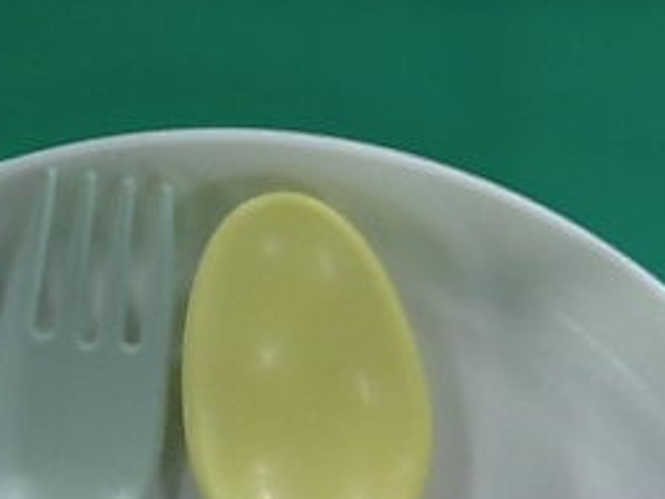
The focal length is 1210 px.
<question>Tell me the distance from the viewpoint to the yellow spoon at x=310, y=419. Report lengths in metres. A rough figure will do.</question>
<answer>0.17 m or so.</answer>
<question>camera to the spot at x=71, y=427 distance pls
Report lengths in metres. A rough figure will do.</question>
<answer>Looks like 0.17 m.</answer>
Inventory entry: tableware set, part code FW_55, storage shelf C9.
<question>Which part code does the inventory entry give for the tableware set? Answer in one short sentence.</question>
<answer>The part code is FW_55.</answer>
<question>Between the spot at x=89, y=167 and the yellow spoon at x=310, y=419, how far is it (metres)? A rough figure will do.</question>
<answer>roughly 0.05 m</answer>
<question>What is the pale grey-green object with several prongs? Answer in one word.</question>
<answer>Fork</answer>
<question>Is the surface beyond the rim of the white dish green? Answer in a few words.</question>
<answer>Yes, it is green.</answer>
<question>What depth would a depth sensor at the camera report for the pale grey-green fork at x=74, y=443 (metres)? A rough figure will do.</question>
<answer>Depth: 0.17 m.</answer>
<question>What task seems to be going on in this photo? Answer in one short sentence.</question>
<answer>Utensils seem to be being placed on or picked up from a white dish.</answer>
